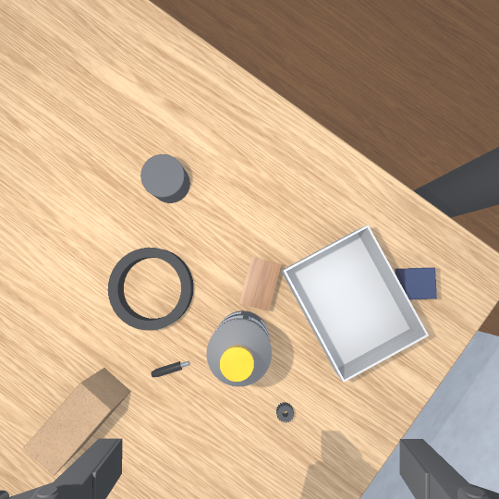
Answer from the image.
Is the cylinder positioned less than 30 centimetres from the arm's fingertips?
=> No.
Which way should I jog the tool to line it up with the bin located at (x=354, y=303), left or right? Tell me briefly.
=> For the bin, it's right.
How much should the hand move in the plane at right angles to the fingers to point right at the block located at (x=260, y=284)? Tell me briefly.
=> Jog 0.1 centimetres left and 3.4 centimetres up.
Tell me how much farther the gripper must advance to line up with the box located at (x=77, y=420). Tell me briefly.
=> 32.3 centimetres forward.
